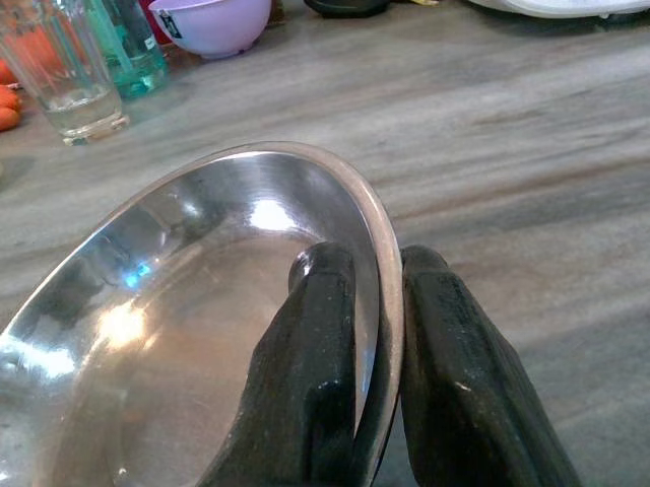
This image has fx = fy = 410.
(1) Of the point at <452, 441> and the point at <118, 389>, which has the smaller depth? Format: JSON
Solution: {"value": "point at <452, 441>"}
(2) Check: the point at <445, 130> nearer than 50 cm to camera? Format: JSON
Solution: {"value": true}
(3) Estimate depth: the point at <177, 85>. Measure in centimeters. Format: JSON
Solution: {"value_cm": 41.9}
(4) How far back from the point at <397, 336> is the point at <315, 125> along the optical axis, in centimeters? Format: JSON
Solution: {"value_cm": 21.8}
